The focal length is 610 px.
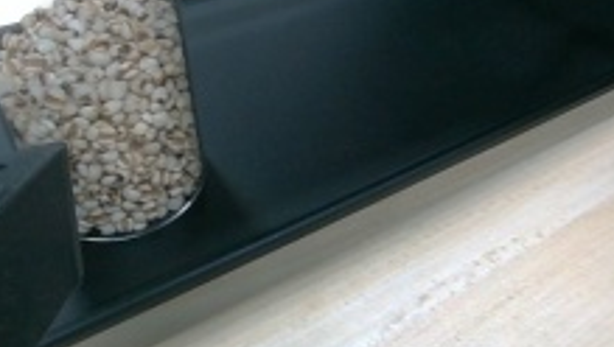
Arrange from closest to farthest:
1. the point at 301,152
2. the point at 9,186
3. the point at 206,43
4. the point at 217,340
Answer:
the point at 9,186
the point at 217,340
the point at 301,152
the point at 206,43

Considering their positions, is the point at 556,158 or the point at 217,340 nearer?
the point at 217,340

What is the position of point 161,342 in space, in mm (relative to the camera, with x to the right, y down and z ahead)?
(-46, 54, 200)

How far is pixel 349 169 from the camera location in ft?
0.787

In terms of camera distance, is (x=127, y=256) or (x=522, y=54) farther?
(x=522, y=54)

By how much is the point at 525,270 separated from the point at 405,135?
7.1cm

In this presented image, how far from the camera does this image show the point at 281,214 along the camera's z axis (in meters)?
0.223

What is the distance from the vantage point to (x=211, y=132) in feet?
0.840

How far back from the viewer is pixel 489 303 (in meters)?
0.209

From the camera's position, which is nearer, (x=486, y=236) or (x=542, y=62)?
(x=486, y=236)

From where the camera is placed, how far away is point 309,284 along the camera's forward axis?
0.216 m

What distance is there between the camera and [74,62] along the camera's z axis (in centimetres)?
16.9

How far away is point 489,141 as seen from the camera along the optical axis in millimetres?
244

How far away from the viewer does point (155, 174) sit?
0.673 ft

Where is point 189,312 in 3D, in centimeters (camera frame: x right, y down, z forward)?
(-3.9, 4.6, 20.9)

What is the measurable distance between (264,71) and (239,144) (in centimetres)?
5.2

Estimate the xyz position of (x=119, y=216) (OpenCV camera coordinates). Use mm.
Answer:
(-63, 14, 208)

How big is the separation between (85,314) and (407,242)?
0.113m

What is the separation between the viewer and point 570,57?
291 mm

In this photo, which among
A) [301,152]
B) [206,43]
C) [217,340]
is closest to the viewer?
[217,340]

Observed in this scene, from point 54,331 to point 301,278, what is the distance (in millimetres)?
80

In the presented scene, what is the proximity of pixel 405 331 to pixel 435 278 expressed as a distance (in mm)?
24

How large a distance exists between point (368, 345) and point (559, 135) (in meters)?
0.136
